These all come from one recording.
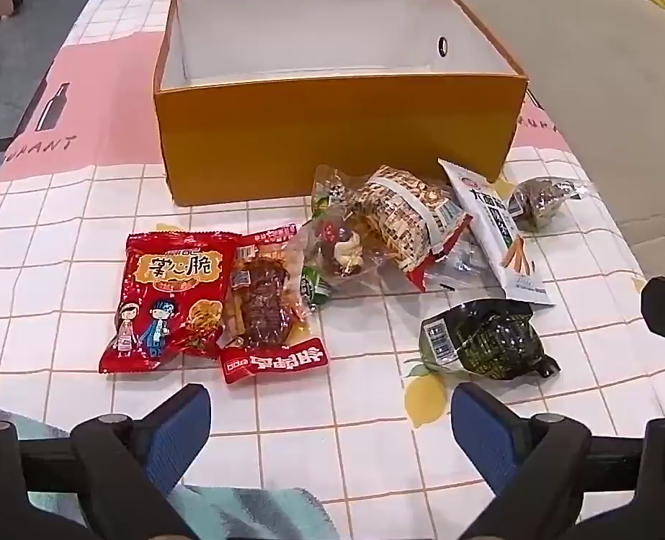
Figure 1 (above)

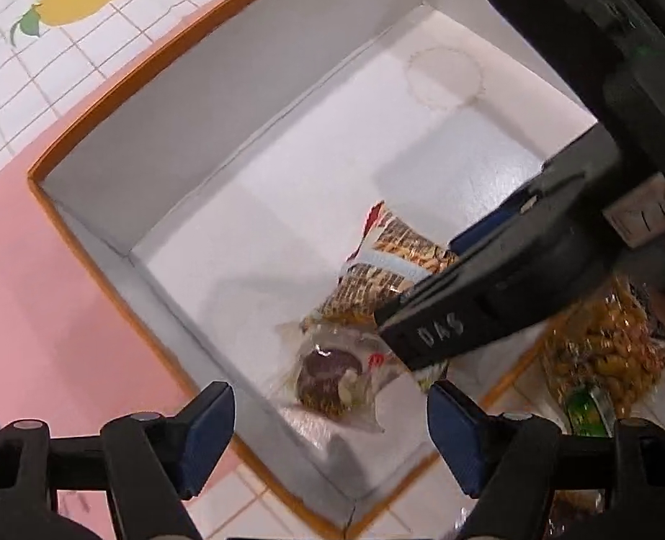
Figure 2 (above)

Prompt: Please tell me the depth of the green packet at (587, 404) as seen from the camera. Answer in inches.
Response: 9.5 inches

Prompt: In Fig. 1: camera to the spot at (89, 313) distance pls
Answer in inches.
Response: 14.5 inches

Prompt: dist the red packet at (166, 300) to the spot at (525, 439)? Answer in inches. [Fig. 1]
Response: 11.6 inches

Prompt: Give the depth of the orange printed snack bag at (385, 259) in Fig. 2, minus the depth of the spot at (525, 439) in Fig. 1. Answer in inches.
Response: 6.5 inches

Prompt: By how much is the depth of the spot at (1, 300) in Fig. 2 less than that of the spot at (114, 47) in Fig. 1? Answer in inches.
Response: 11.9 inches

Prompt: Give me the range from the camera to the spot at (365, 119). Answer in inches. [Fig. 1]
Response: 16.0 inches

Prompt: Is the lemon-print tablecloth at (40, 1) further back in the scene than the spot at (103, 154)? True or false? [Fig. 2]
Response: True

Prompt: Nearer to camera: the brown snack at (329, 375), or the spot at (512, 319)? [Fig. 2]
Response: The spot at (512, 319)

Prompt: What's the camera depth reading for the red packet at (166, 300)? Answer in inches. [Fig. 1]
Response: 13.8 inches

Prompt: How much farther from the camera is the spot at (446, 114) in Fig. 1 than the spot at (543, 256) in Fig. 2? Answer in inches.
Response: 11.6 inches

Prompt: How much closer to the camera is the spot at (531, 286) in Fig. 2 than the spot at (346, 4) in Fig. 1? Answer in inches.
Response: 16.2 inches

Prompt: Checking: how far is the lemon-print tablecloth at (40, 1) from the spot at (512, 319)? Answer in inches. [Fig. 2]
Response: 21.2 inches

